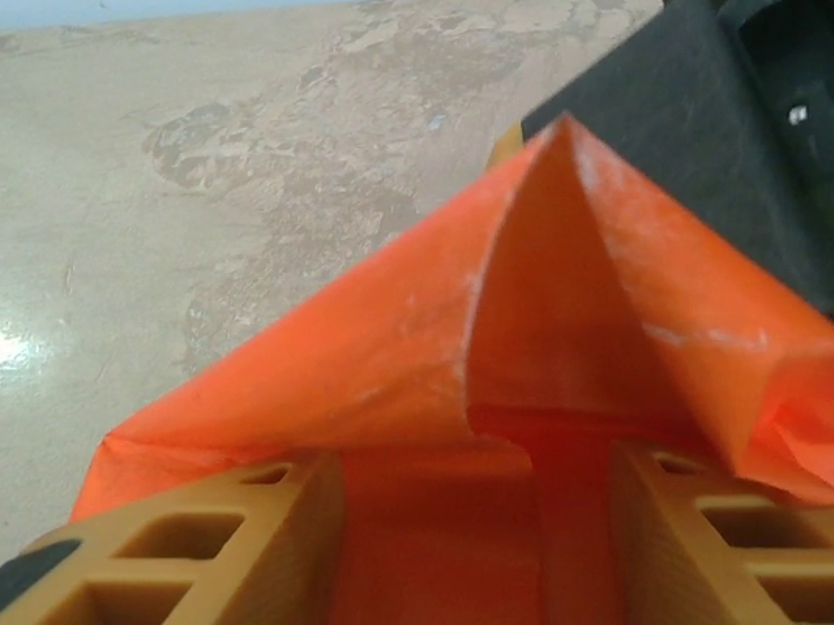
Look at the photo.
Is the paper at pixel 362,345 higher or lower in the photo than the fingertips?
Higher
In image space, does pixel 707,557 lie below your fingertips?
Yes
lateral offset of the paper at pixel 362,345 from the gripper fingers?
Left 1.4 cm
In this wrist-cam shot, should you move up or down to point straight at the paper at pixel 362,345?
Up
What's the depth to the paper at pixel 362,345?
About 7.6 cm
